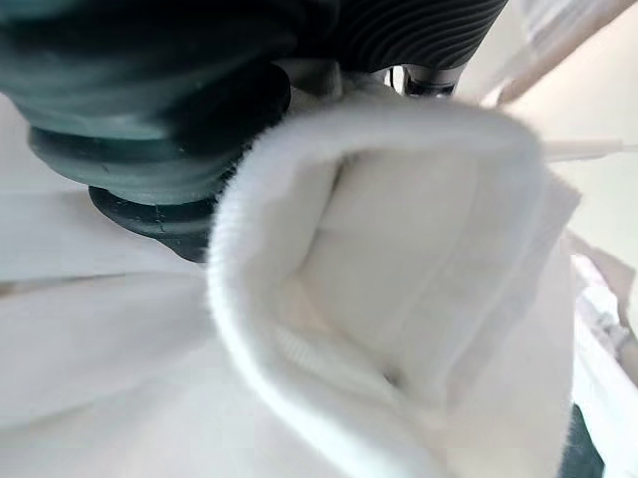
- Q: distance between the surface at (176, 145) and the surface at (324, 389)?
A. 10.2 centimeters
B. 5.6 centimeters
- B
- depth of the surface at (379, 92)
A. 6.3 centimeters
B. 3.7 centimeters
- A
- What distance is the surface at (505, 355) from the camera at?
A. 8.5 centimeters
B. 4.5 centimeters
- A
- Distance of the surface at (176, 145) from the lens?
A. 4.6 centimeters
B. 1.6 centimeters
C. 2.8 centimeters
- A
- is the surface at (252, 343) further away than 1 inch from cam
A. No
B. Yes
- B
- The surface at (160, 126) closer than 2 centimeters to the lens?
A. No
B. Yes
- A
